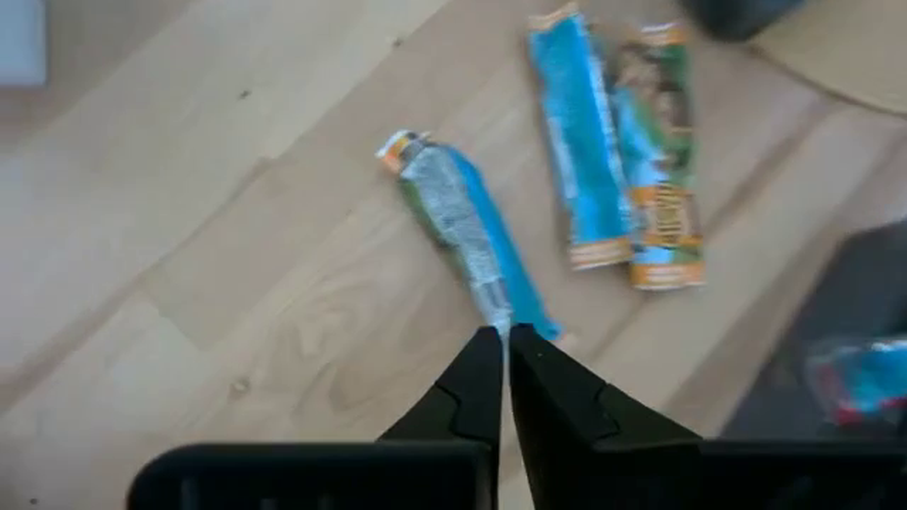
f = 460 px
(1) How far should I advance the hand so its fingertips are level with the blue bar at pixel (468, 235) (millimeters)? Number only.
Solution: 121
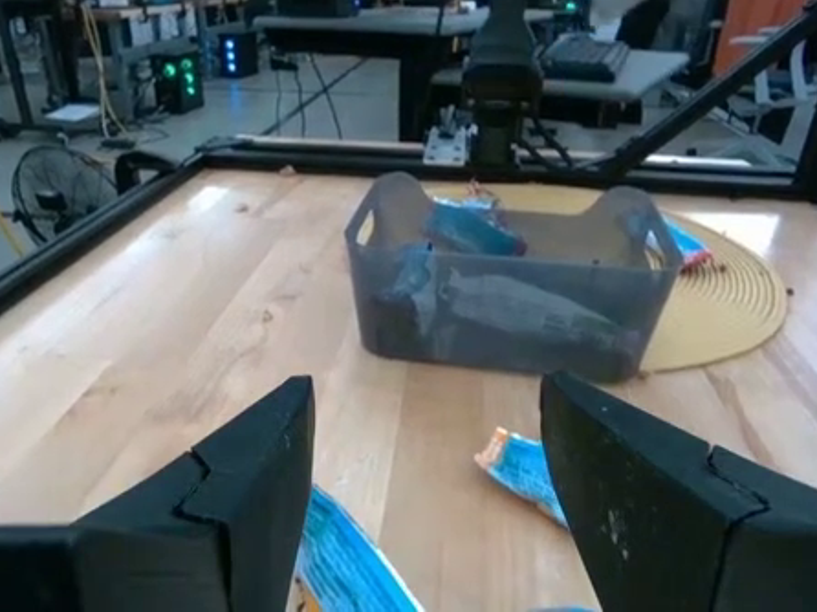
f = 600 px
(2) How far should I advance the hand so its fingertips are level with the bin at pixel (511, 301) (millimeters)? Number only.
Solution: 228
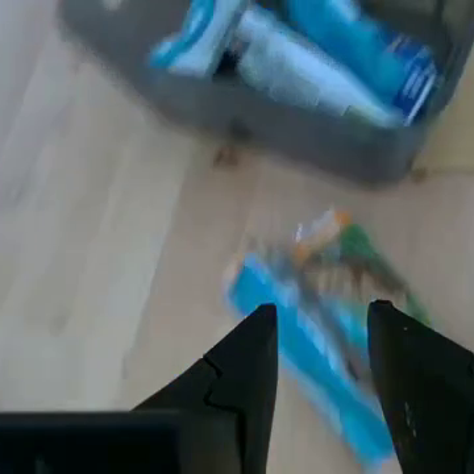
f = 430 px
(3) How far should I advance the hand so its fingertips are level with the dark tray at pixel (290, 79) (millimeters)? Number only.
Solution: 169
